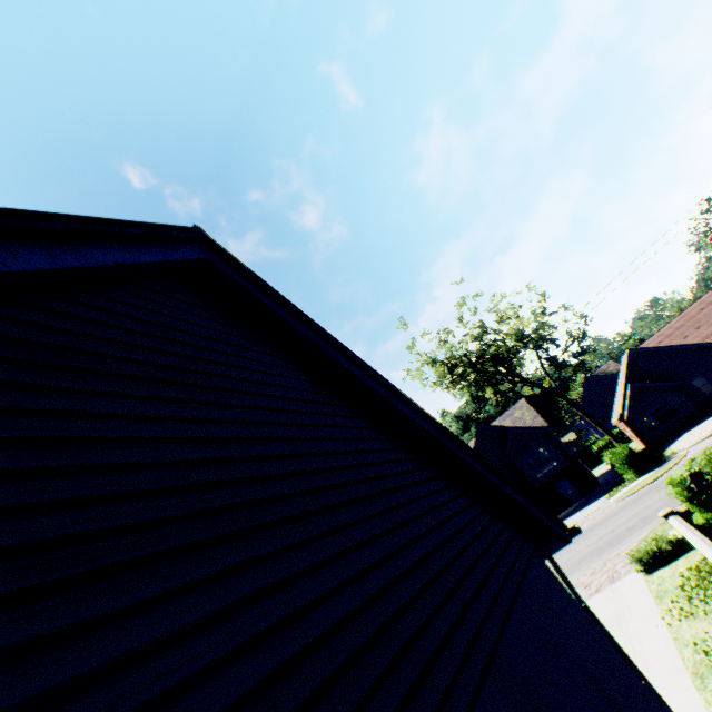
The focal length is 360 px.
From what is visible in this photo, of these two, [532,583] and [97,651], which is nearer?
[97,651]

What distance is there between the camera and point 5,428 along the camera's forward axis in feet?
4.95

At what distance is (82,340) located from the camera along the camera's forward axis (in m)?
2.15

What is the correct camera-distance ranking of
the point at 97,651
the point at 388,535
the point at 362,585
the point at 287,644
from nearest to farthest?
the point at 97,651
the point at 287,644
the point at 362,585
the point at 388,535

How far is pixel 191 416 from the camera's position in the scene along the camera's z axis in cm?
234

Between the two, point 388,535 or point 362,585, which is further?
point 388,535

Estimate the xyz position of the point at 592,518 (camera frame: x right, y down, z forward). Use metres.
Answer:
(15.78, 10.88, 23.77)

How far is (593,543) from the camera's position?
18.8 metres

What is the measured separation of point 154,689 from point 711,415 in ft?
130

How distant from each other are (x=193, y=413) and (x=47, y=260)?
1.14 metres

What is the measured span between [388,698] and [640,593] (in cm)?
1357

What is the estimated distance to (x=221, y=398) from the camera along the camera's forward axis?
270cm

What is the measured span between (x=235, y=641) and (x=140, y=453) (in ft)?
3.30

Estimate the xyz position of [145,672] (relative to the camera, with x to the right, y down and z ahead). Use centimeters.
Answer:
(-75, 112, 126)

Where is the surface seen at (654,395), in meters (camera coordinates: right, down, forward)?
(27.14, 3.59, 32.34)

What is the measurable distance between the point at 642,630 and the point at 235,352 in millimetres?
12514

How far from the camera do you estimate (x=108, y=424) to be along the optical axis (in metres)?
1.87

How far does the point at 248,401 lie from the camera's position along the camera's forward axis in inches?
115

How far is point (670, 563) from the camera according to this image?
11.4m

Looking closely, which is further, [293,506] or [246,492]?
[293,506]

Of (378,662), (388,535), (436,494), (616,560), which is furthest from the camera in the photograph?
(616,560)

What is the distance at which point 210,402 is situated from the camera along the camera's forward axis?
2576 millimetres

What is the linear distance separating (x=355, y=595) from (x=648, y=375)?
42005mm
